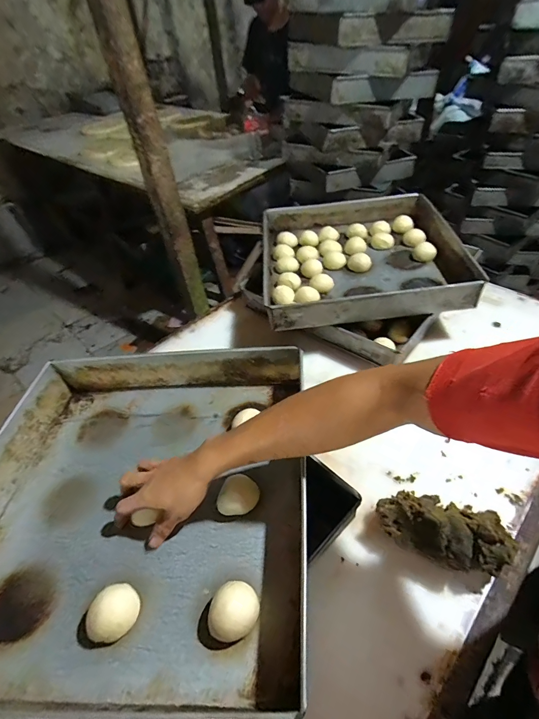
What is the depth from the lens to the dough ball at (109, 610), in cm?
36.6
